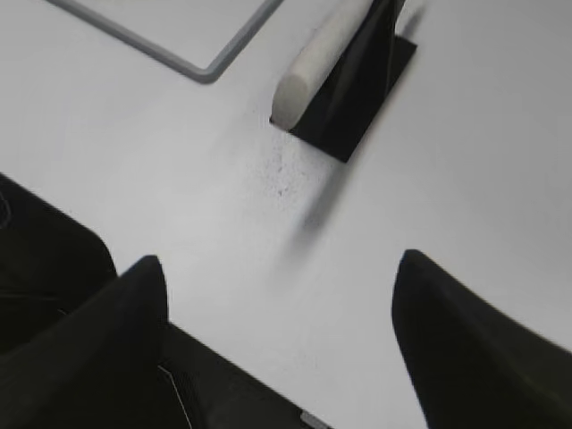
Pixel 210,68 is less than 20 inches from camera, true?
Yes

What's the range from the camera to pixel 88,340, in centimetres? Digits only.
7.9

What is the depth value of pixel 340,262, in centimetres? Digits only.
34.6

